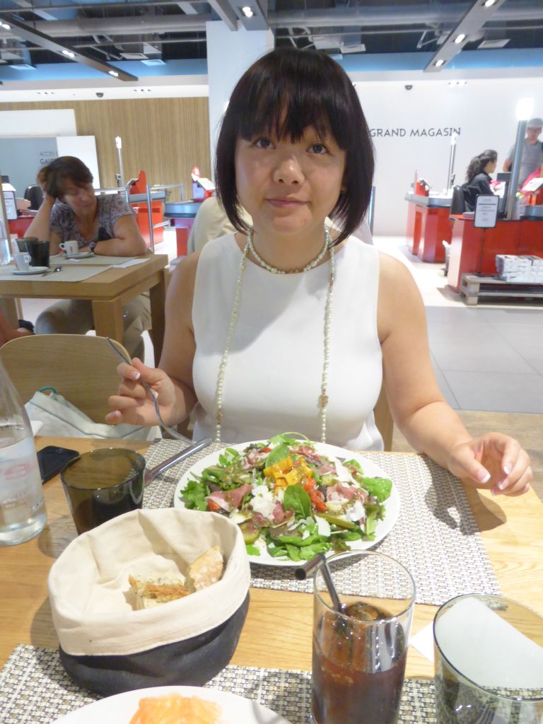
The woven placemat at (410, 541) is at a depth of 79.8 cm.
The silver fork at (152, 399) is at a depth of 101.5 cm.
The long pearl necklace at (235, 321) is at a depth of 113.8 cm.
